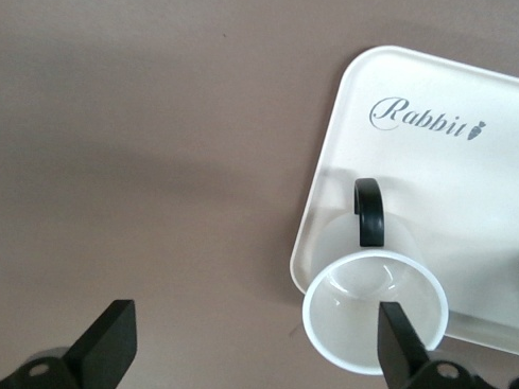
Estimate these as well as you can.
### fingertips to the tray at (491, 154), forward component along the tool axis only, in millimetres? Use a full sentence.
The approach-axis offset between the TCP and the tray at (491, 154) is 163 mm.

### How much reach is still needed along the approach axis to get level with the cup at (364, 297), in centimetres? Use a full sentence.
The forward offset of the cup at (364, 297) from the gripper's fingertips along the gripper's axis is 19.3 cm.

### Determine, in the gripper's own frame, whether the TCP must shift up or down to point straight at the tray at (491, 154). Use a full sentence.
In the end effector's frame, the vertical direction toward the tray at (491, 154) is up.

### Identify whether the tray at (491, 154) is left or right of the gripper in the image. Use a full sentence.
Measured against the claw, the tray at (491, 154) lies right.

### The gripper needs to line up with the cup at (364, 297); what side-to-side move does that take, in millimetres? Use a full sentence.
The off-center distance of the cup at (364, 297) from the gripper centerline is 82 mm to the right.

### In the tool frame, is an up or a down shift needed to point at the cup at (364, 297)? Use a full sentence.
For pointing at the cup at (364, 297), the required vertical shift in the gripper's frame is down.

